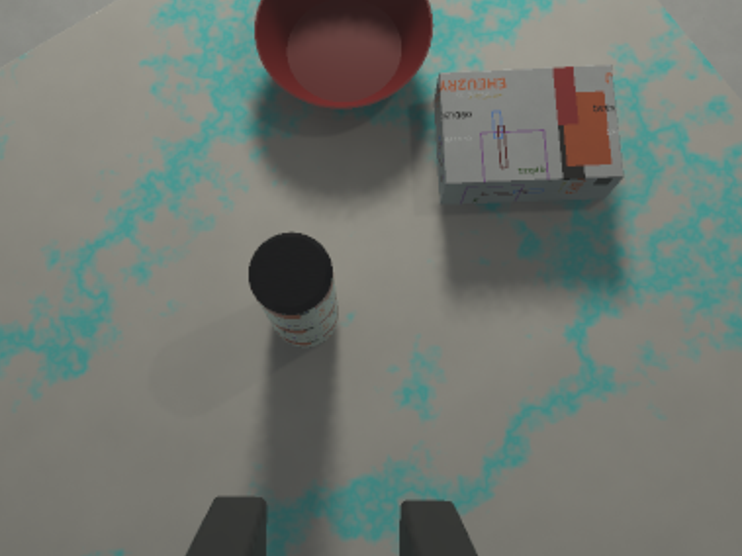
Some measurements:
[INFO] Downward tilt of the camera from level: 75°
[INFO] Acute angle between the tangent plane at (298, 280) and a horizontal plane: 0°
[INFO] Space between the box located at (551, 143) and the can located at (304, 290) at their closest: 114 mm
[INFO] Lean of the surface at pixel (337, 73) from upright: 90°
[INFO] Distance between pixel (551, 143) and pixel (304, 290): 239 mm
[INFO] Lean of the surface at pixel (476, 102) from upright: 90°
